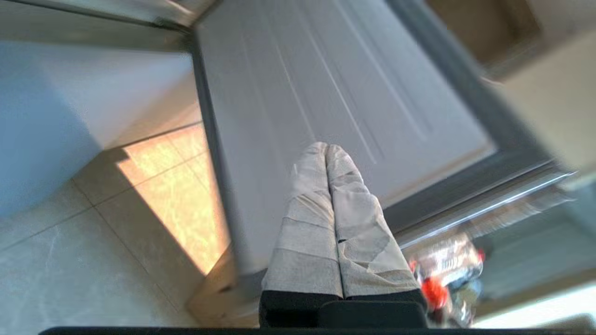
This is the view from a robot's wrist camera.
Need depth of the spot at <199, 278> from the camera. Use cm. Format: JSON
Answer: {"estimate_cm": 141.6}
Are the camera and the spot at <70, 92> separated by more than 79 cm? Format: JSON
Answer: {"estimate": false}
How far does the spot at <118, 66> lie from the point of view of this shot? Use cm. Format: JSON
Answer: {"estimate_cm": 60.0}
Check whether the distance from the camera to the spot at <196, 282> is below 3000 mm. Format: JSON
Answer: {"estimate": true}
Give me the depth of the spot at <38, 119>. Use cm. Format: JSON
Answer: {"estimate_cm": 56.1}
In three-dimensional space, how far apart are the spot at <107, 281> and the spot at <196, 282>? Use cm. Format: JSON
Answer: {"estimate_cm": 38.6}
